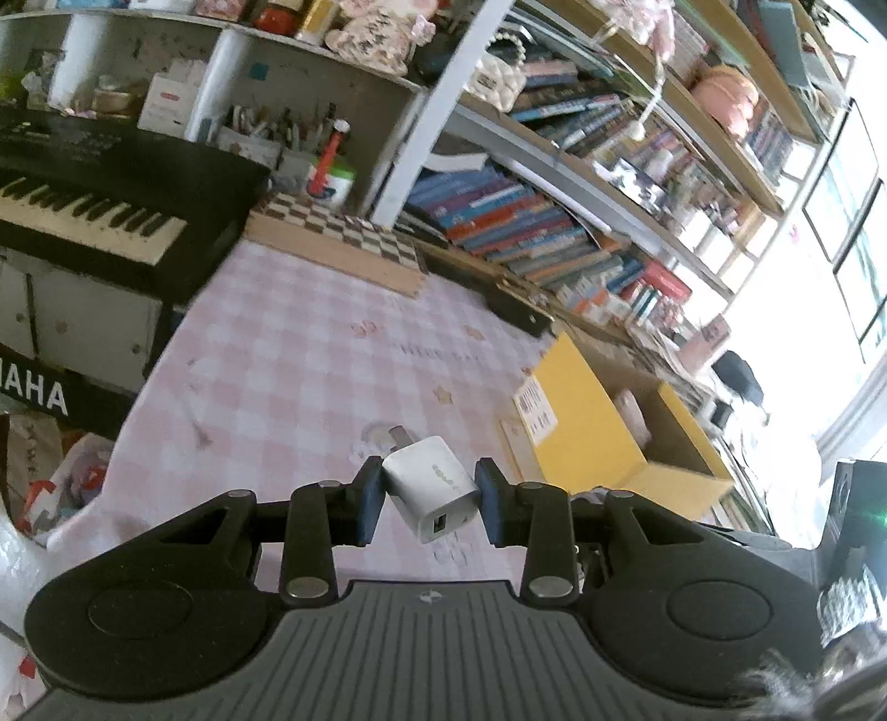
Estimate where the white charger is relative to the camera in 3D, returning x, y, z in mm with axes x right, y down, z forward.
(1, 39, 129)

